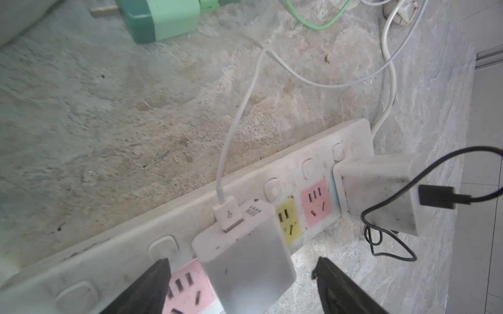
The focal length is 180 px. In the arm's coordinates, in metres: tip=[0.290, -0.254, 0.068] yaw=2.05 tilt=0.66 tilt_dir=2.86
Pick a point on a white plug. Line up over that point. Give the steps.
White plug: at (245, 258)
Going straight down, the gripper lands at: (244, 264)
Offset right in the image ≈ -0.001 m
Offset up in the image ≈ 0.004 m
Image right, in the arm's axes = (cos(yaw), sin(yaw)) = (cos(2.05), sin(2.05)) = (-0.461, 0.887)
Image up, in the arm's axes = (-sin(yaw), cos(yaw)) = (-0.887, -0.461)
Move = offset right × image right + offset up × image up = -0.001 × (-0.461, 0.887) + 0.004 × (-0.887, -0.461) = (-0.003, -0.003) m
New position = tip + move = (0.290, -0.254) + (-0.003, -0.003) = (0.287, -0.257) m
Length of the move = √((-0.003)² + (-0.003)²) = 0.004 m
Lined up already (within 0.02 m)? 0.004 < 0.02, so yes
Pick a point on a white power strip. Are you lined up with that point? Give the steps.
White power strip: at (286, 162)
Going straight down, the gripper lands at: (244, 264)
Offset right in the image ≈ 0.050 m
Offset up in the image ≈ 0.051 m
Image right, in the arm's axes = (cos(yaw), sin(yaw)) = (cos(2.05), sin(2.05)) = (-0.461, 0.887)
Image up, in the arm's axes = (-sin(yaw), cos(yaw)) = (-0.887, -0.461)
Move = offset right × image right + offset up × image up = 0.050 × (-0.461, 0.887) + 0.051 × (-0.887, -0.461) = (-0.068, 0.021) m
New position = tip + move = (0.290, -0.254) + (-0.068, 0.021) = (0.222, -0.233) m
Length of the move = √((-0.068)² + 0.021²) = 0.071 m
Lined up (within 0.02 m)? 0.071 ≥ 0.02, so no
